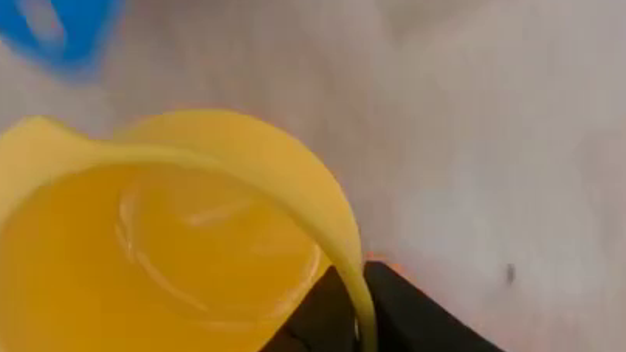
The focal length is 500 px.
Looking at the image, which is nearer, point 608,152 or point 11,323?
point 11,323

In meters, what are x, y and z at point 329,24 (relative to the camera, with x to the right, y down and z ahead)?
(0.005, -0.049, 0.164)

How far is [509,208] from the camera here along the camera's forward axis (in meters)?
0.182

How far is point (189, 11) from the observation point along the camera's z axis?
162mm

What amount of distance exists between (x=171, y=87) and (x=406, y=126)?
80 mm

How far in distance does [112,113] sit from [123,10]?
0.034 meters

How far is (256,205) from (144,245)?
0.105ft

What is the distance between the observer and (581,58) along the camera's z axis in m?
0.170

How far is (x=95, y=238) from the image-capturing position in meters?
0.121

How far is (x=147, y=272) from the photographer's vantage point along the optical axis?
0.441 ft

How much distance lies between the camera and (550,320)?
0.194 m

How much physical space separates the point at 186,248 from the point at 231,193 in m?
0.020

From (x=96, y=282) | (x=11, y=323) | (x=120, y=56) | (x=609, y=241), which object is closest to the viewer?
(x=11, y=323)

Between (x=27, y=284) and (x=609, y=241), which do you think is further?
(x=609, y=241)

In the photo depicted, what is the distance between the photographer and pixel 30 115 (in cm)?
16.8

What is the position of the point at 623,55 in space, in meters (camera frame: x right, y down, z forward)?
(0.103, -0.040, 0.170)

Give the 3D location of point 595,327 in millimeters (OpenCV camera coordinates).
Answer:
(110, 59, 195)

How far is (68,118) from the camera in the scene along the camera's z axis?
0.552 feet

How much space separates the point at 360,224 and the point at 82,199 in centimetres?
9.8

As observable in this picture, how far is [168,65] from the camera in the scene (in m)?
0.165

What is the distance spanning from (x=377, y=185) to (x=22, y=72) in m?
0.125

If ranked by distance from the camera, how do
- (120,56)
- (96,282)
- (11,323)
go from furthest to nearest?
1. (120,56)
2. (96,282)
3. (11,323)

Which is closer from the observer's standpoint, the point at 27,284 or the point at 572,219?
the point at 27,284
